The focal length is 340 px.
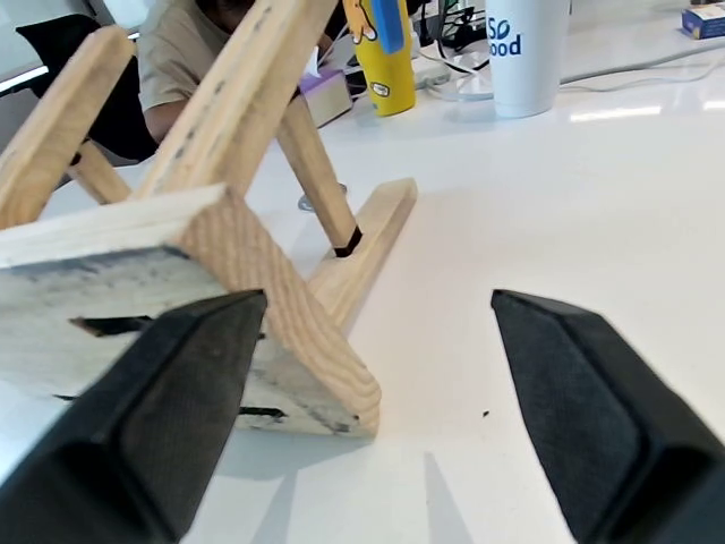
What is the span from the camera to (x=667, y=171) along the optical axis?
0.260 metres

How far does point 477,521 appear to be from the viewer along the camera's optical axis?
0.458ft

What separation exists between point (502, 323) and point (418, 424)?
100 millimetres

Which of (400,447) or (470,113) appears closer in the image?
(400,447)

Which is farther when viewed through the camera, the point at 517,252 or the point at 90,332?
the point at 517,252

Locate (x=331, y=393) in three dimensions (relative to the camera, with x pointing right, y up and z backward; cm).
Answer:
(-1.5, -4.4, -14.4)

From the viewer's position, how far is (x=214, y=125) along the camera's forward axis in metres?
0.137

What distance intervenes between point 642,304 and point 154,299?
23.0 centimetres

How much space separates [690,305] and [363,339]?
0.583ft

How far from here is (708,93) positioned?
32.5 cm

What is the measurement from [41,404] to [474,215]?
1.207 feet

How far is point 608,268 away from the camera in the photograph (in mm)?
211

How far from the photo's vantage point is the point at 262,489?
6.74 inches

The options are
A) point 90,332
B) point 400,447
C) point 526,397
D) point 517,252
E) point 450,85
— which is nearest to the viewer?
point 526,397

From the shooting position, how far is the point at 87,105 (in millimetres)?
213

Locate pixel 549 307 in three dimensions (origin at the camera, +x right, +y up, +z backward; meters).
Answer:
(0.040, -0.004, -0.075)

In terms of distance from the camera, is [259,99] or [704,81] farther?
[704,81]

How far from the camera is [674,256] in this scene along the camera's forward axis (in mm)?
203

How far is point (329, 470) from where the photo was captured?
169 mm

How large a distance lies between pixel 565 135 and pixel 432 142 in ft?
0.466

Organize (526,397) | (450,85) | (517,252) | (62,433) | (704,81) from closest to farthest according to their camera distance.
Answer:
(62,433) → (526,397) → (517,252) → (704,81) → (450,85)

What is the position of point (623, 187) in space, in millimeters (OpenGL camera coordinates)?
(193, 76, -260)

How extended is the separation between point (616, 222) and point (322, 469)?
0.800 ft
